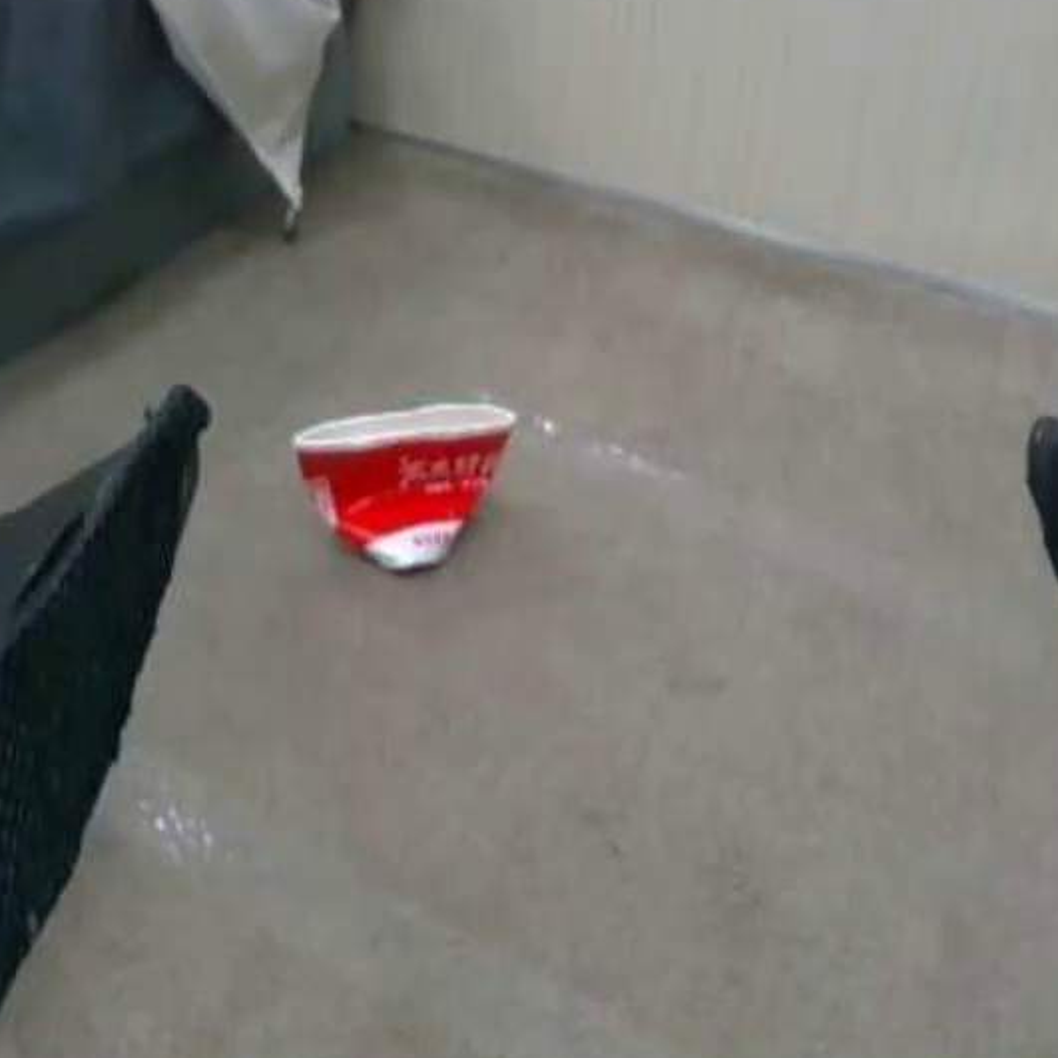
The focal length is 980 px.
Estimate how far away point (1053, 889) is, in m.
0.566
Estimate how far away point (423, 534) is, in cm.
72.7
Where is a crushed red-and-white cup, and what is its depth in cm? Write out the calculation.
Location: (405, 485)
Edges: (318, 504), (493, 476)
Size in the image = √((493 - 318)² + (504 - 476)²) = 177 px
Physical size ≈ 13.2 cm
Depth = focal length · physical size / size in the image = 980 · 13.2 / 177 = 73.1 cm
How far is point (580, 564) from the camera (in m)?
0.745
